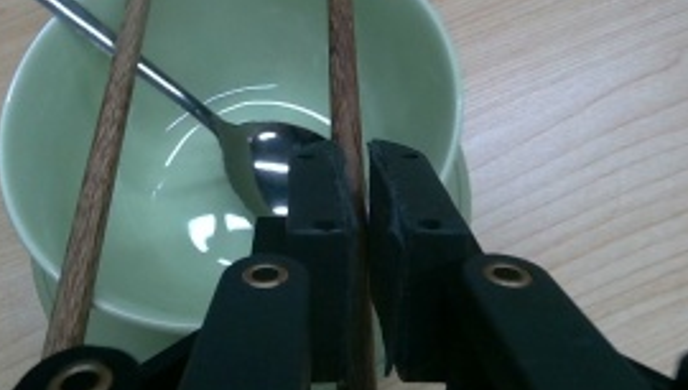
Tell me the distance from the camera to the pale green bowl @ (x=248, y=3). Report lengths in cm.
18.2
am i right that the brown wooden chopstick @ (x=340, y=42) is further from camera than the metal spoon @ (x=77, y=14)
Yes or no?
No
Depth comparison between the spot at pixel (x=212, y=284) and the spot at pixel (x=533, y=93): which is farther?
spot at pixel (x=533, y=93)
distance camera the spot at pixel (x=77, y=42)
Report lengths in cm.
15.7
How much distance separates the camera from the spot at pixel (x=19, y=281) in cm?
19.1
